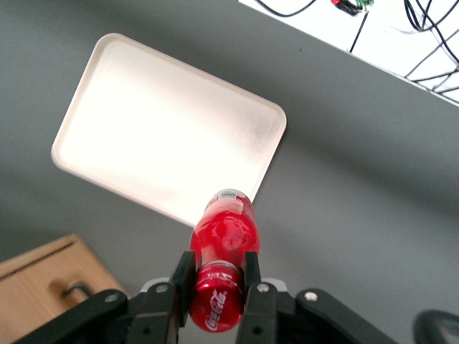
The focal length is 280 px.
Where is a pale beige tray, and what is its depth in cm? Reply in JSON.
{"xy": [158, 132], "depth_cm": 50.4}
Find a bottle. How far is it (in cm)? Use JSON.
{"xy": [225, 233], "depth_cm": 16.1}
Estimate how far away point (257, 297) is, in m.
0.102
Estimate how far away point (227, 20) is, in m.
0.502
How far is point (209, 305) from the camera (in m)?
0.122
